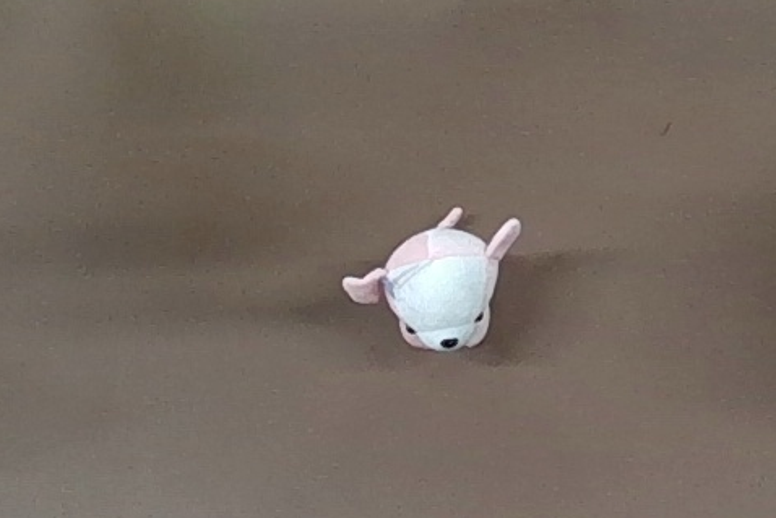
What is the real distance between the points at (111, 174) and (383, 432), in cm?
43.0
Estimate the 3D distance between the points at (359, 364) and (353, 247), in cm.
13.1
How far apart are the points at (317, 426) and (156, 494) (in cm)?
16.9
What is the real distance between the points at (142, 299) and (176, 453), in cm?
17.4
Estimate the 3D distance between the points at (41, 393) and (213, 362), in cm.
17.7
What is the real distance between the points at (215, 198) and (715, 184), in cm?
54.8
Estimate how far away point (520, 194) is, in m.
1.170
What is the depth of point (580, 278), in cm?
113.5
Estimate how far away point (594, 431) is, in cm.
107.5
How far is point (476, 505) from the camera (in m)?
1.055
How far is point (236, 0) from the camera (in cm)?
126.8
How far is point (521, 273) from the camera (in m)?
1.133
